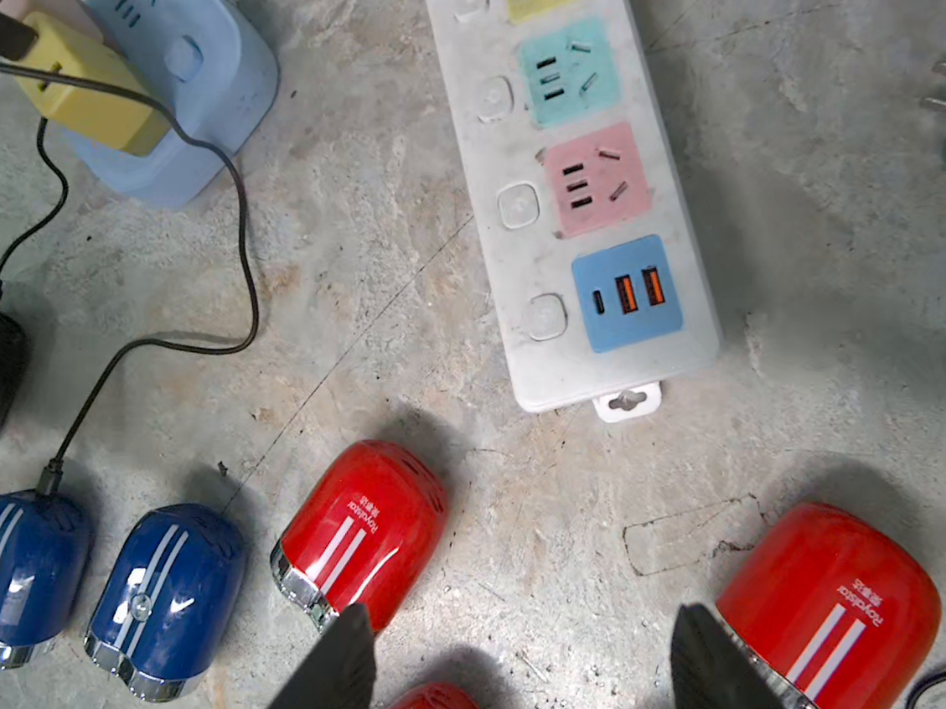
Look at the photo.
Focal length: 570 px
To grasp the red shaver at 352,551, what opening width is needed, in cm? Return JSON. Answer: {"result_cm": 5.4}
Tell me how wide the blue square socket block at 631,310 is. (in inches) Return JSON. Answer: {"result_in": 1.4}
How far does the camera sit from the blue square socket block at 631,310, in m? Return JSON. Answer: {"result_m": 0.206}
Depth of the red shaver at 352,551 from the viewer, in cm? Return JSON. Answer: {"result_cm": 22.2}
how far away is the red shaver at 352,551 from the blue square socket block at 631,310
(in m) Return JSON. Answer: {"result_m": 0.139}
